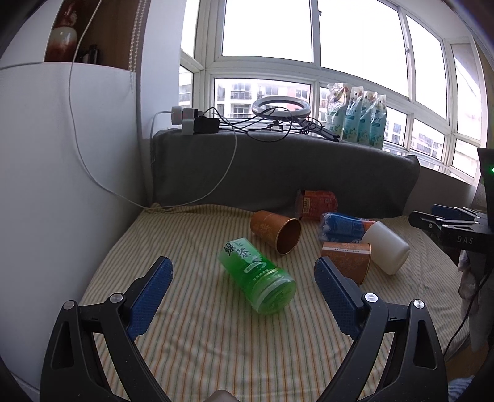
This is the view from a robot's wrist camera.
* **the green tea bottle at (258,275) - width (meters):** 0.056
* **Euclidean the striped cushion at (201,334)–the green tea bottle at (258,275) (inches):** 4.2
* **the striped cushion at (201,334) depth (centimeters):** 19.4
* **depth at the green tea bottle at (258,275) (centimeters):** 22.4
